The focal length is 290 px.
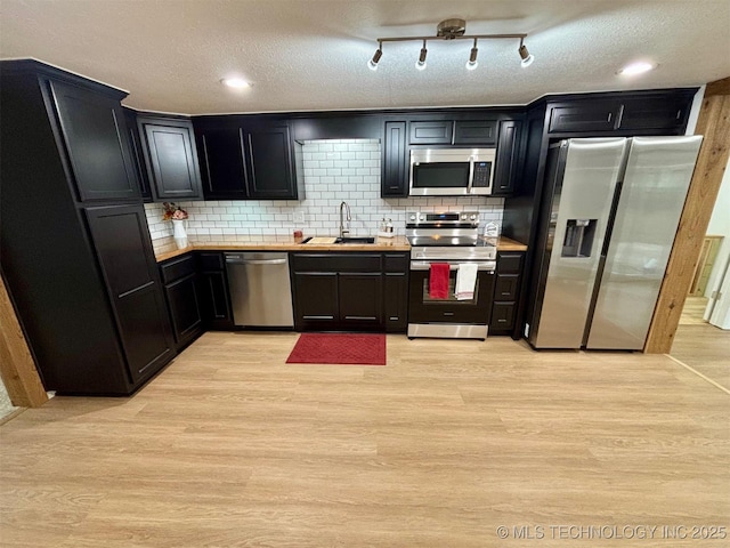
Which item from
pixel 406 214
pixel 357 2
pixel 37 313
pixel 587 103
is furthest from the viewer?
pixel 406 214

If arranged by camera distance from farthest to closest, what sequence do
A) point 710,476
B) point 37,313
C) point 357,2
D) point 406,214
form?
point 406,214 > point 37,313 > point 710,476 > point 357,2

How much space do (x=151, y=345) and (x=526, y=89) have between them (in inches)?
141

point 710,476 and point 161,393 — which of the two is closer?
point 710,476

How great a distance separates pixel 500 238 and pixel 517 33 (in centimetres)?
209

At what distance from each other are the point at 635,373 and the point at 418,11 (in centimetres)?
308

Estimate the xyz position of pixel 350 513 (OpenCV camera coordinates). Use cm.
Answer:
(-7, 116, 141)

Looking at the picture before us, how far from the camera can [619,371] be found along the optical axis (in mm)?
2490

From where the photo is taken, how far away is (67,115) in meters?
1.72

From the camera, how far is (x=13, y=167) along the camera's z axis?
1.69 metres

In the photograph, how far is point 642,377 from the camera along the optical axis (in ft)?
7.91

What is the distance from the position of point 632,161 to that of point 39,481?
4.36 meters

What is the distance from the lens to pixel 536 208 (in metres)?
2.62

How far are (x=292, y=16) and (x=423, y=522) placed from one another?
2343 millimetres

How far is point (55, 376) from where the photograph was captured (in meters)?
2.14

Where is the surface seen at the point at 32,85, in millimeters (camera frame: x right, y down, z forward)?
(-1807, -1026, 1589)

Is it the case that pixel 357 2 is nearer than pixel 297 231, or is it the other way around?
pixel 357 2

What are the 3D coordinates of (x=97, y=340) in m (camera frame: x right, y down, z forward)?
(-1.87, 0.47, 2.05)

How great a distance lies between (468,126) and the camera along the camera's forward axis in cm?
276

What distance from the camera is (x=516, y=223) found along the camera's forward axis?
297 centimetres

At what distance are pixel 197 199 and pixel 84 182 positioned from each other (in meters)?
1.27

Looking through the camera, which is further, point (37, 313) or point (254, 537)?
point (37, 313)

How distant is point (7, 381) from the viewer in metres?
2.05
